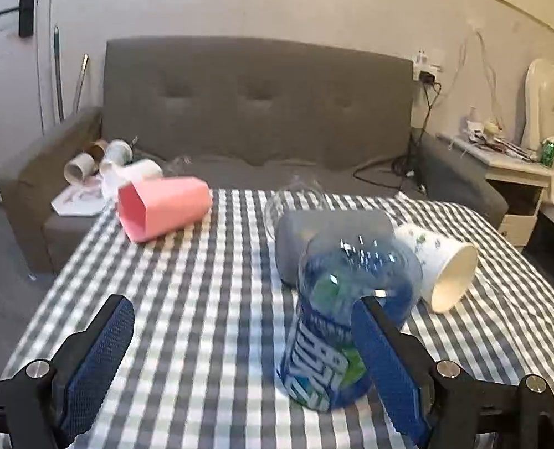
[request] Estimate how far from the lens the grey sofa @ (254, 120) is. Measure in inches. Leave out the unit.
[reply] 44.6
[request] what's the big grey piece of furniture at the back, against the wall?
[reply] a sofa
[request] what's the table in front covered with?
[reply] A black-and-white checked cloth is on the table.
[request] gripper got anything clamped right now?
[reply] no, jaws are open
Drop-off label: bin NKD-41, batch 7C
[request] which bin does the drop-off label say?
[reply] The label says bin NKD-41.
